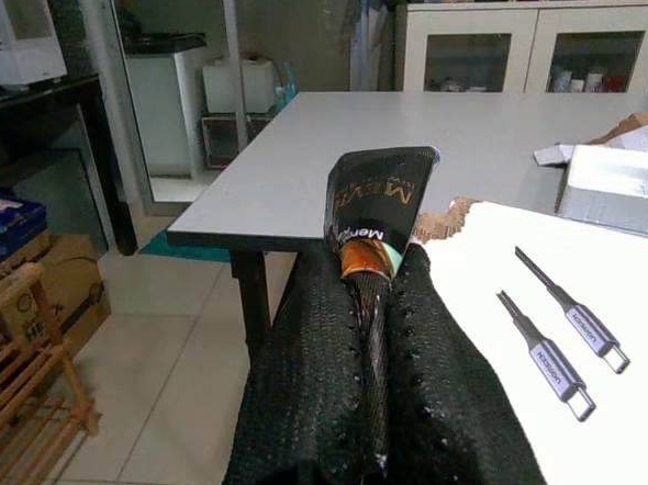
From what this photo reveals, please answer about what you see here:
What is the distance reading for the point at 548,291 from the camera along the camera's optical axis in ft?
0.462

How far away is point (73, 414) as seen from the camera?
96.2 centimetres

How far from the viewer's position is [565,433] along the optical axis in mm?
110

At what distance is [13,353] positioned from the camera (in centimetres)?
101.3

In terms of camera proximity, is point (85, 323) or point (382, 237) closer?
point (382, 237)

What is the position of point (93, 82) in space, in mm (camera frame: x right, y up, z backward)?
(-733, 509, -1405)

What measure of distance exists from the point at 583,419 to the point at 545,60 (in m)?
1.382

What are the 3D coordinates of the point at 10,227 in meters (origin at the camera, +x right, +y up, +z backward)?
(-0.712, 0.034, -1.011)

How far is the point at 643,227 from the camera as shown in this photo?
38.6 cm

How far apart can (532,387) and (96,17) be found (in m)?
1.775

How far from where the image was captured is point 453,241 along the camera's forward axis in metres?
0.143

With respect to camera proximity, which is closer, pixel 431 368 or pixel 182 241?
pixel 431 368

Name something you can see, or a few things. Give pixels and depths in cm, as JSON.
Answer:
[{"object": "dark foil wrapper", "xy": [372, 218], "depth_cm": 9.7}]

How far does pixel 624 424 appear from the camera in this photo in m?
0.111

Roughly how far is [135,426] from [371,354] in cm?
114.9

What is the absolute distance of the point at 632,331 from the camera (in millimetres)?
128

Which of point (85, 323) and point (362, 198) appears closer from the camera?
point (362, 198)

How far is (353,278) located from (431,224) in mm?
74
